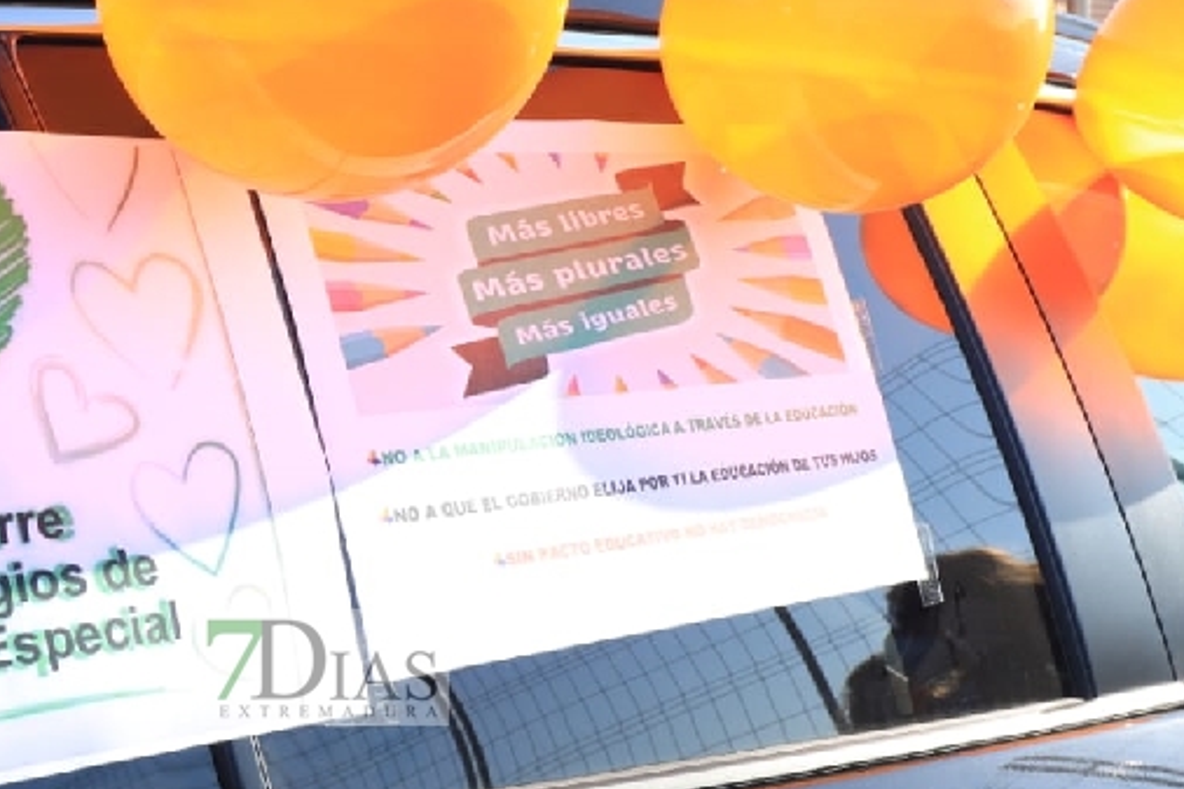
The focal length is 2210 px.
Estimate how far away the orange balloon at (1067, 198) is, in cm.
211.7
